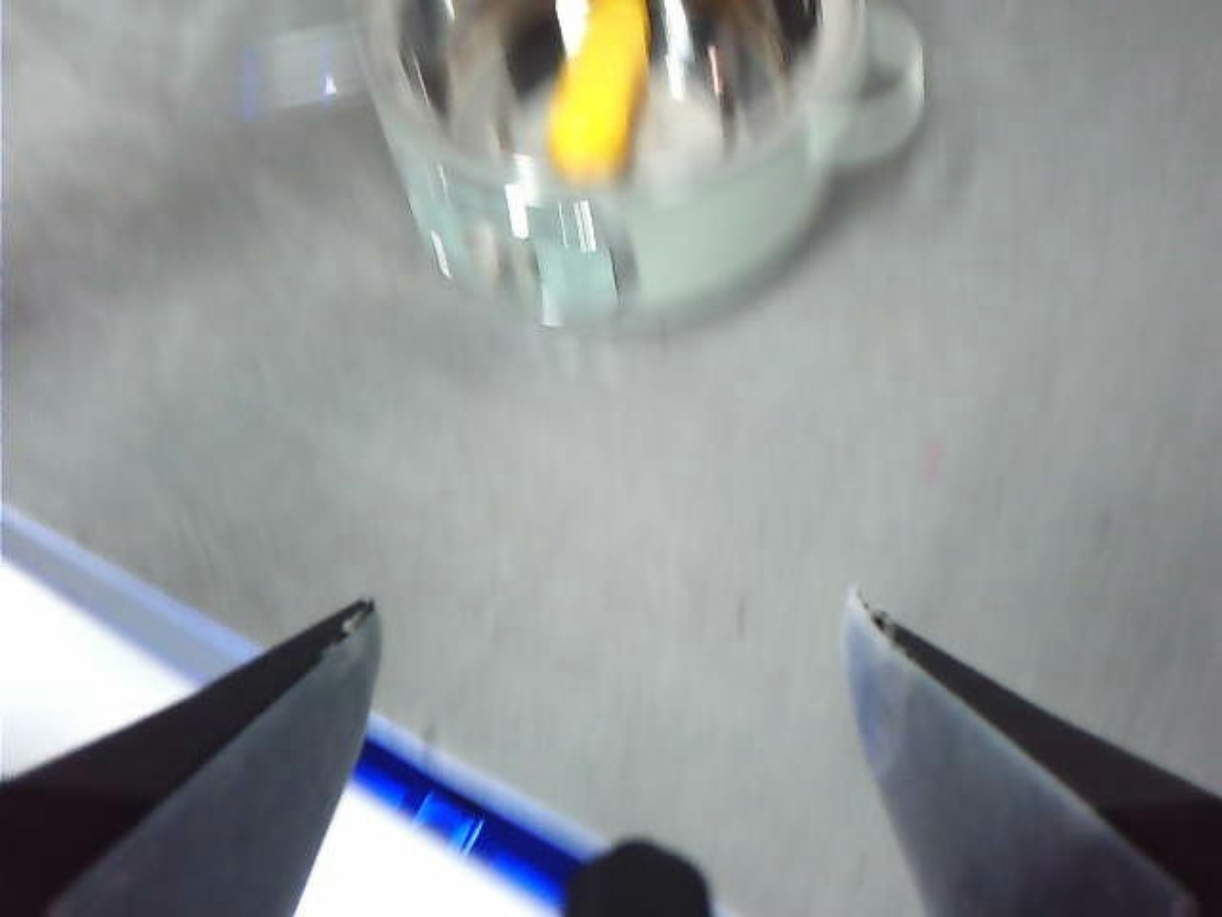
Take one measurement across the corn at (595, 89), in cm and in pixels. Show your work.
Real size ≈ 4.9 cm
Endpoints: (557, 81), (645, 100)
Size in the image = √((645 − 557)² + (100 − 81)²) = 90 px
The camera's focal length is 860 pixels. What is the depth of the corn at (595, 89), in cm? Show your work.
Depth = focal length × real size / size in the image = 860 × 4.9 / 90 = 46.8 cm
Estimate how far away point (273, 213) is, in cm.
52.2
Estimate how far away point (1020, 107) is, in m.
0.523
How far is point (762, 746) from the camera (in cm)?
40.4
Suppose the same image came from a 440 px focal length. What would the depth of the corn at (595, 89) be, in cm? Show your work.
Depth = focal length × real size / size in the image = 440 × 4.9 / 90 = 24.0 cm
